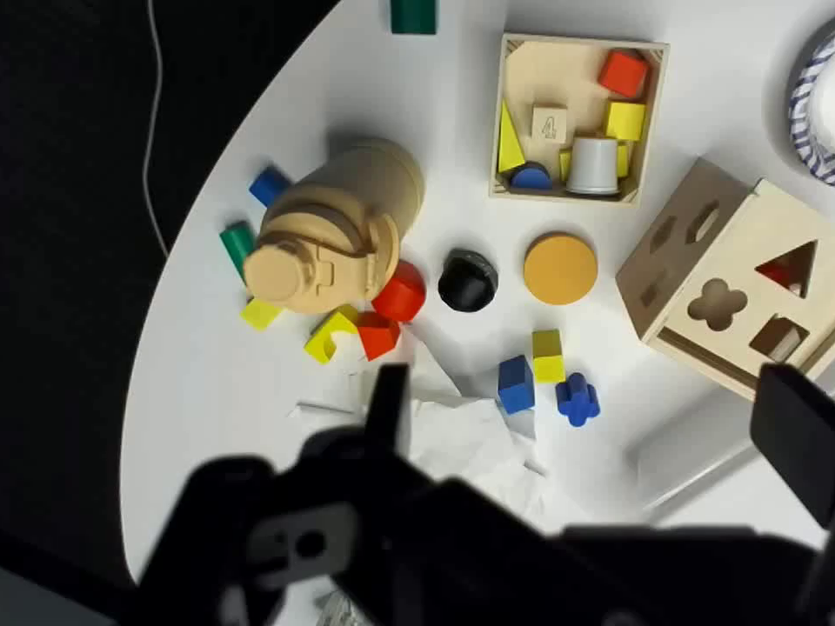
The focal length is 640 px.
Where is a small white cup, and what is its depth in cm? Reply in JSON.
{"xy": [591, 179], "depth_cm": 55.4}
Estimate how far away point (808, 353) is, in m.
0.509
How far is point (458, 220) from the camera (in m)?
0.628
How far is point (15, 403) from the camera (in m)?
1.746
